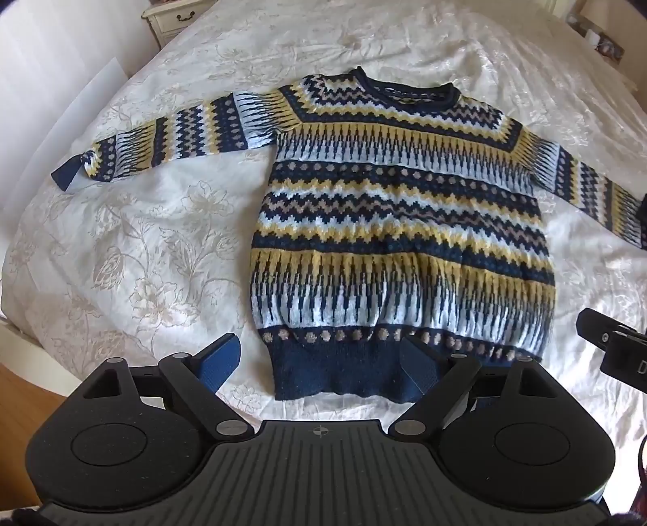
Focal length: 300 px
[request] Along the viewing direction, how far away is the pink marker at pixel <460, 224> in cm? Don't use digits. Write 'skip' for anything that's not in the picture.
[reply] skip
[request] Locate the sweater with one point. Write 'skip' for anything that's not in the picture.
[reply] <400, 218>
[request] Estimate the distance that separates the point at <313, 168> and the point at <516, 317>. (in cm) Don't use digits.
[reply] Thirty-two centimetres
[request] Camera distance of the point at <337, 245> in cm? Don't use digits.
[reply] Thirty-four centimetres
